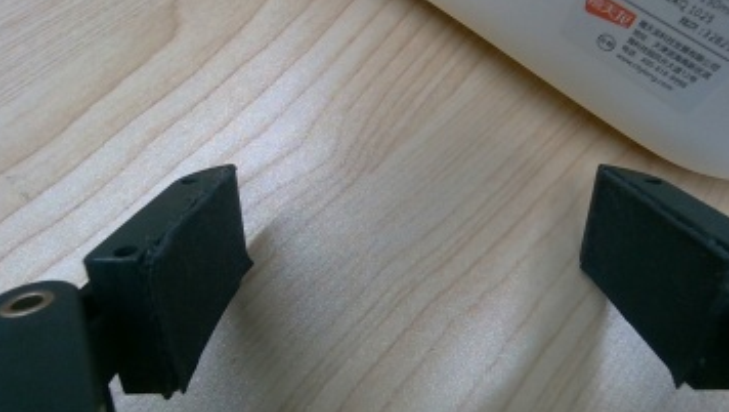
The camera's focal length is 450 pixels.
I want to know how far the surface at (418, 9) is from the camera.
About 0.139m.
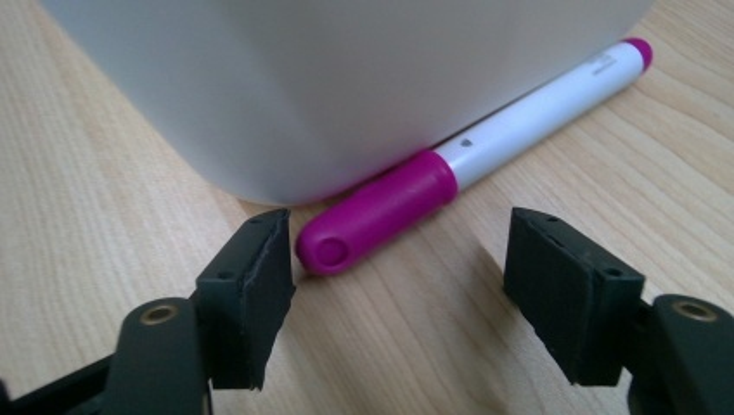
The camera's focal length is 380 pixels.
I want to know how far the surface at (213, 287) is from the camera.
About 0.061m.
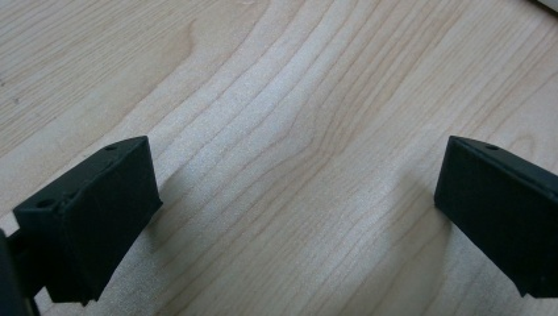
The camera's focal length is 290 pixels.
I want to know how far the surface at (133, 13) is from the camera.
About 0.128m.
